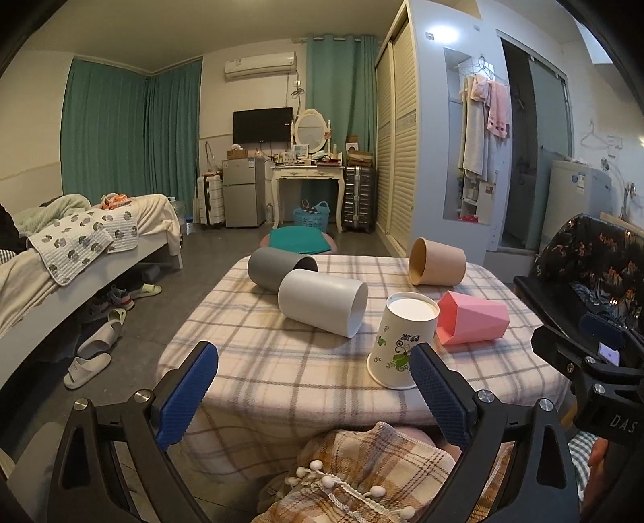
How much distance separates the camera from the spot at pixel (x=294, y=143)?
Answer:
I'd say 101.8 inches.
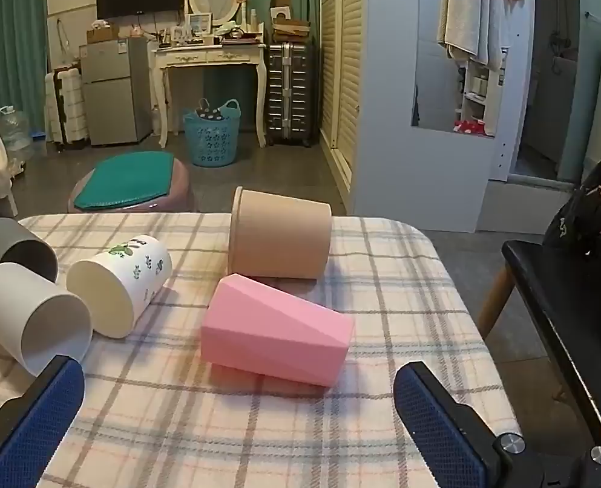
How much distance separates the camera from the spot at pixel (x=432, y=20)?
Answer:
I'd say 45.3 inches.
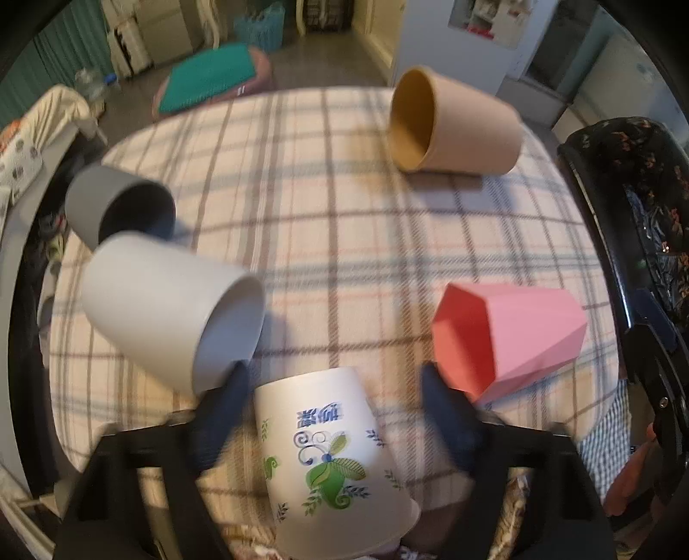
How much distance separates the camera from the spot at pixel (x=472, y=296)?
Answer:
I'd say 4.6 inches.
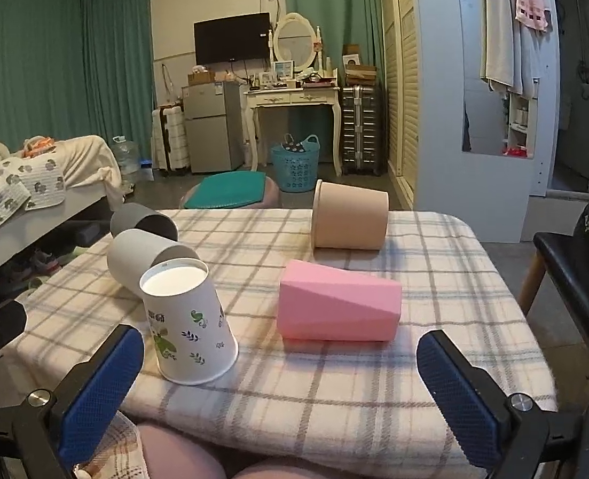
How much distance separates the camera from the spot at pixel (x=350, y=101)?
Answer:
I'd say 91.5 inches.
